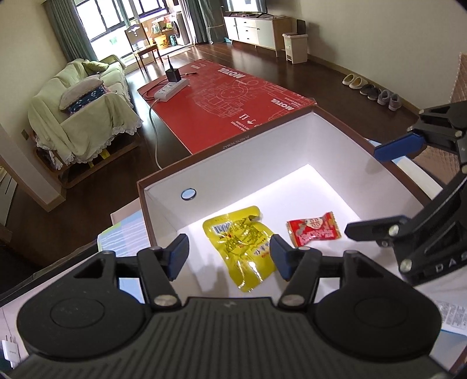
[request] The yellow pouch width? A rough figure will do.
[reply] ~3 in
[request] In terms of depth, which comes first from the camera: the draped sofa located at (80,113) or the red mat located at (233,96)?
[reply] The red mat
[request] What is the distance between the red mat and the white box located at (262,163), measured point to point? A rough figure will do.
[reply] ~20 in
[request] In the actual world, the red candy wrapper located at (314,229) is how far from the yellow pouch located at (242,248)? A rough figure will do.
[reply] ~4 in
